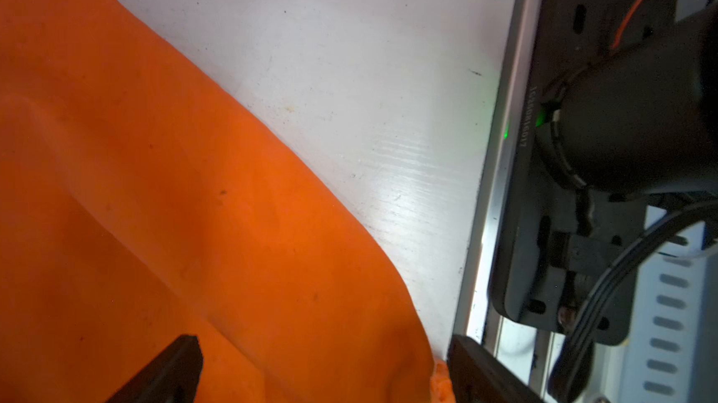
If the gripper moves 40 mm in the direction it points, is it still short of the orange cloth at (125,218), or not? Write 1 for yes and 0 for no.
1
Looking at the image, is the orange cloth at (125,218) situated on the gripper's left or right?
That's left.
